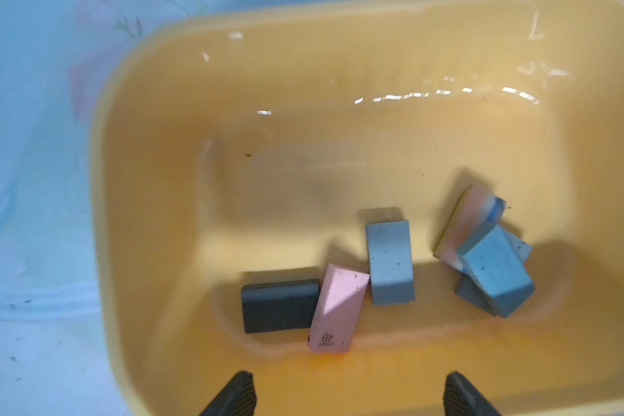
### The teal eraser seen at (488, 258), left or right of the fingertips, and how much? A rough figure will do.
From here, 3 inches to the right.

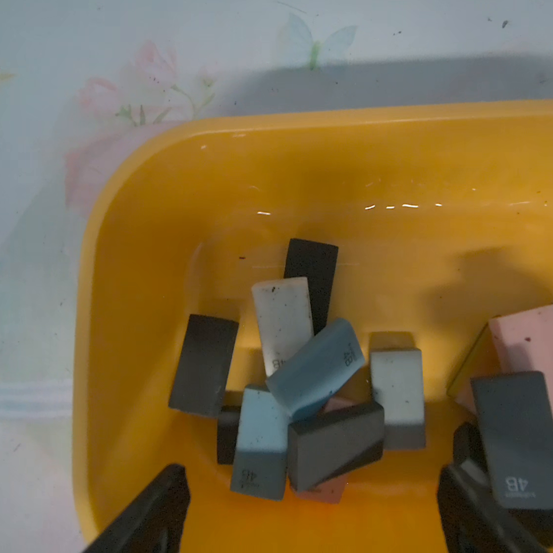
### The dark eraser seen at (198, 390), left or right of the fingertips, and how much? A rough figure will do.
From here, 2 inches to the left.

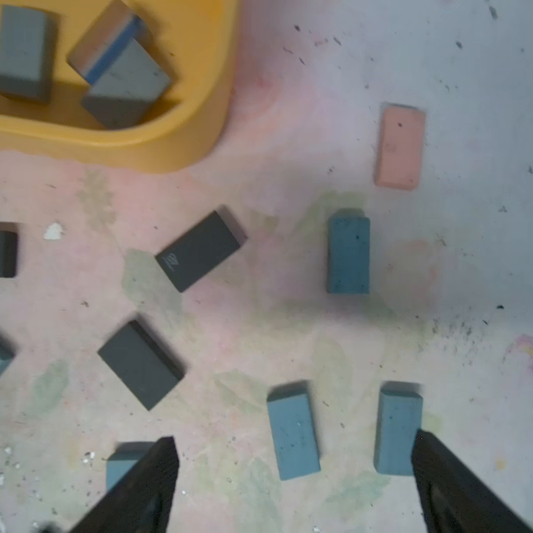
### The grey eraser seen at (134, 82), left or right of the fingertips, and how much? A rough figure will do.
From here, 3 inches to the left.

